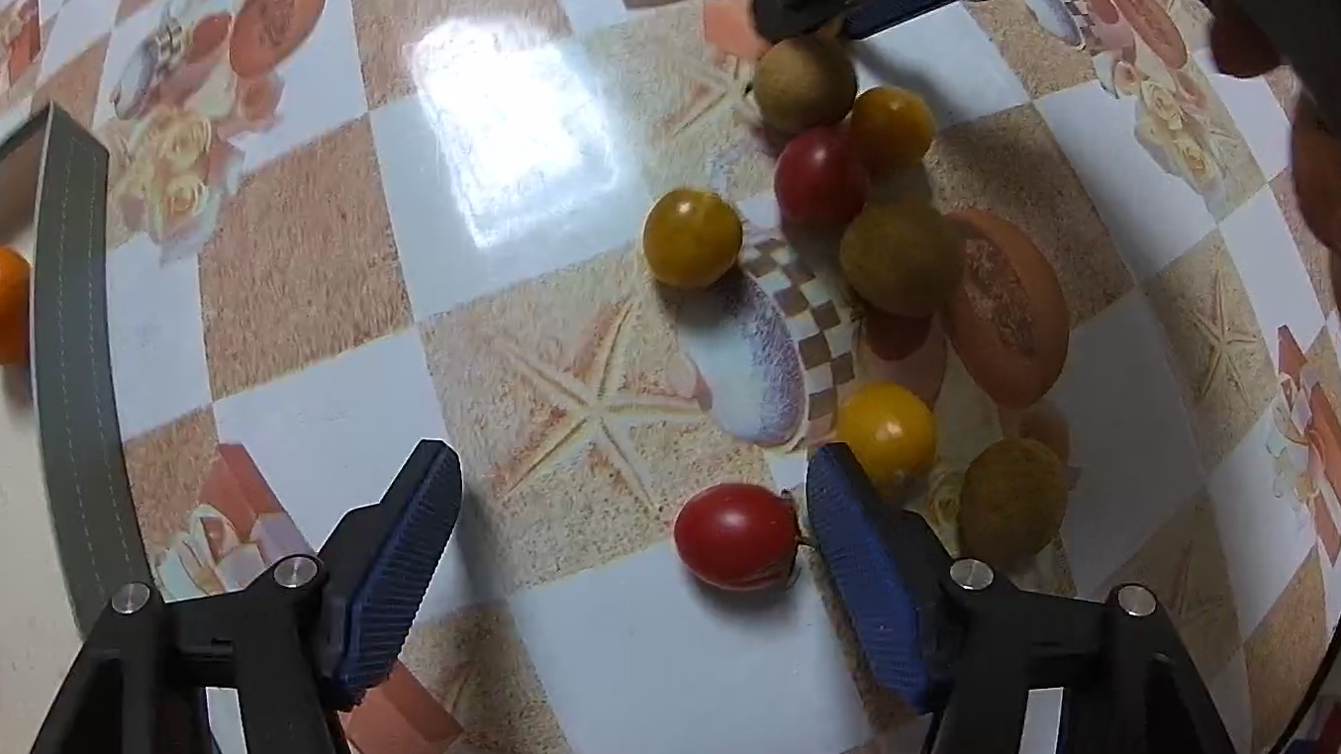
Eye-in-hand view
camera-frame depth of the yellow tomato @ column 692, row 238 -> 5.0 inches
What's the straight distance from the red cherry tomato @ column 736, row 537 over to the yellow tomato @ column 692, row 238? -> 2.4 inches
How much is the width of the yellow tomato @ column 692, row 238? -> 0.8 inches
